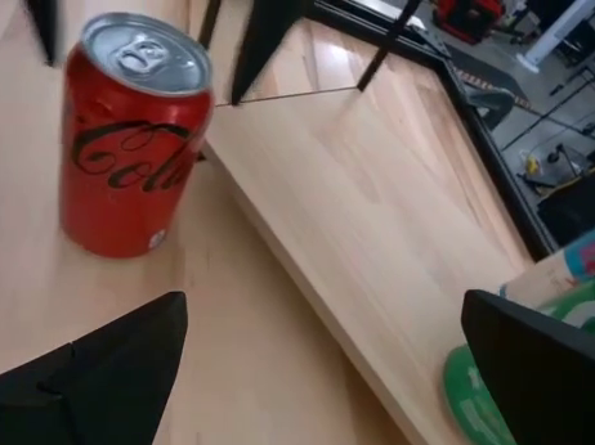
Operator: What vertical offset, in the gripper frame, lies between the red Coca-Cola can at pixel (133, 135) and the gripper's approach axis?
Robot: up: 3.3 cm
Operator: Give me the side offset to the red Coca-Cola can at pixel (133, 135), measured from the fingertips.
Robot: left: 7.8 cm
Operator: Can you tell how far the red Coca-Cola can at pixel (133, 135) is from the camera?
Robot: 17.6 cm
